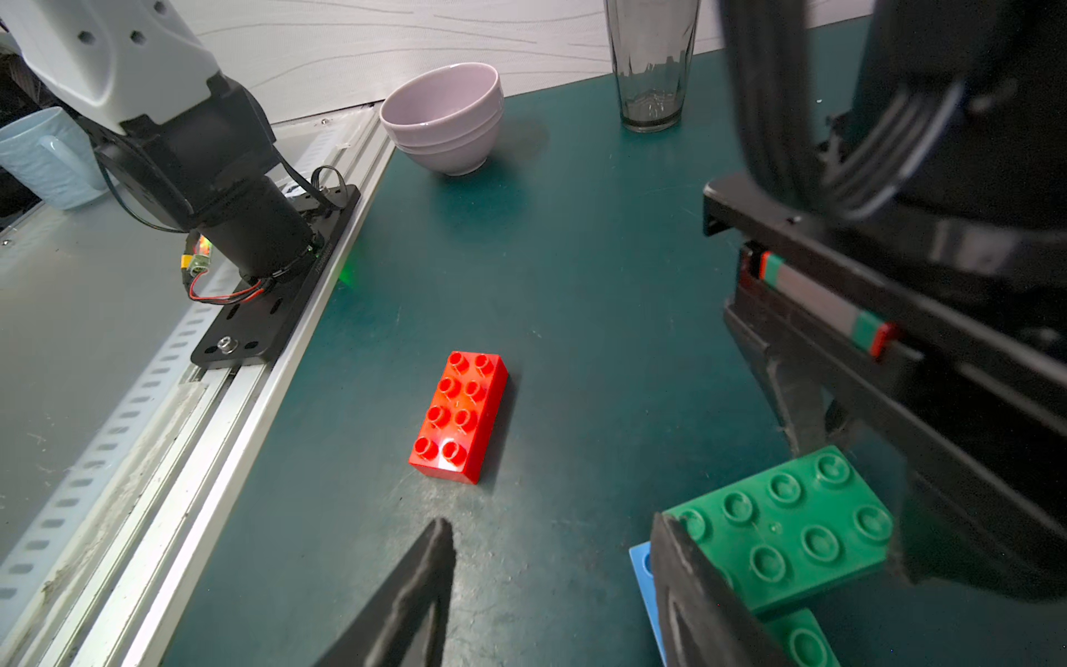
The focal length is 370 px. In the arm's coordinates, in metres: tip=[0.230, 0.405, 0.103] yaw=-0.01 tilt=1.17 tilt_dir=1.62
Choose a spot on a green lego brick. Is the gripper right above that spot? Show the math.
Green lego brick: pixel (794, 529)
Spot straight below the gripper: (567, 595)
Error right in the picture ≈ 0.079 m
Error up in the picture ≈ 0.010 m
Picture right, in the arm's axes = (cos(yaw), sin(yaw)) = (cos(-0.01), sin(-0.01)) = (1.000, -0.010)
Picture up, in the arm's axes = (-sin(yaw), cos(yaw)) = (0.010, 1.000)
Move = error right × picture right + error up × picture up = 0.079 × (1.000, -0.010) + 0.010 × (0.010, 1.000) = (0.079, 0.009) m
New position = tip + move = (0.230, 0.405) + (0.079, 0.009) = (0.309, 0.414) m
Length of the move = √(0.079² + 0.009²) = 0.080 m
Lined up (within 0.02 m)? 0.080 ≥ 0.02, so no
